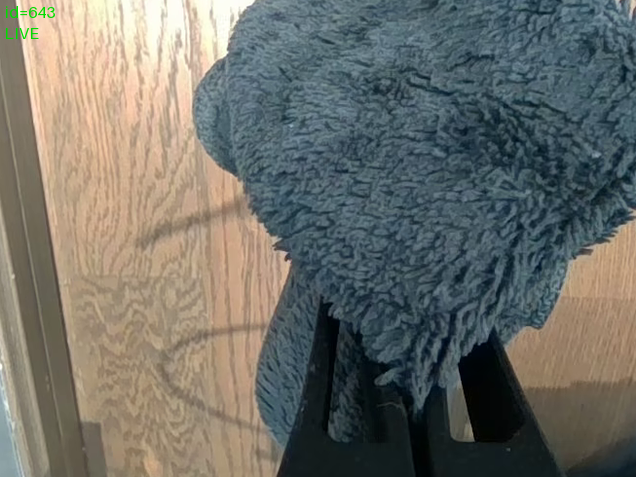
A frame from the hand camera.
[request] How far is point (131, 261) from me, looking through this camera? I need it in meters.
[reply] Roughly 0.506 m.
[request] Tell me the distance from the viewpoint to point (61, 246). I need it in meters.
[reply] Roughly 0.503 m.
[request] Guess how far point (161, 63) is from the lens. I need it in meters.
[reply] Roughly 0.454 m.
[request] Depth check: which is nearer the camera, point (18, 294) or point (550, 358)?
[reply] Point (18, 294).
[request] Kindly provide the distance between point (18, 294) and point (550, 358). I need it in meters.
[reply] Roughly 0.420 m.
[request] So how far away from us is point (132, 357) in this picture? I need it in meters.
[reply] Roughly 0.537 m.
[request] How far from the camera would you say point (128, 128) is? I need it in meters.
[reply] Roughly 0.470 m.
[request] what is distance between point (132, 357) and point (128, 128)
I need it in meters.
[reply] Roughly 0.193 m.
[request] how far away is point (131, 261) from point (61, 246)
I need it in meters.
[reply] Roughly 0.054 m.
